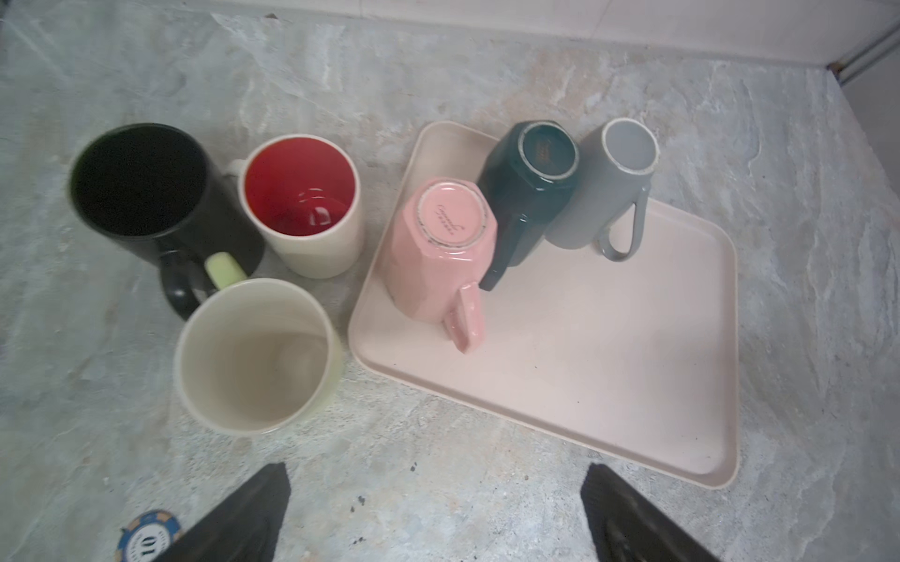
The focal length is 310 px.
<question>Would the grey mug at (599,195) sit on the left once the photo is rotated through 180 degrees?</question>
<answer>yes</answer>
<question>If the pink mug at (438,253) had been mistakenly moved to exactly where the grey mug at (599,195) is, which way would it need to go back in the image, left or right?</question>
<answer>left</answer>
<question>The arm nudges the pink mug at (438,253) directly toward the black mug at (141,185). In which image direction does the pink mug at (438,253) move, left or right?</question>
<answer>left</answer>
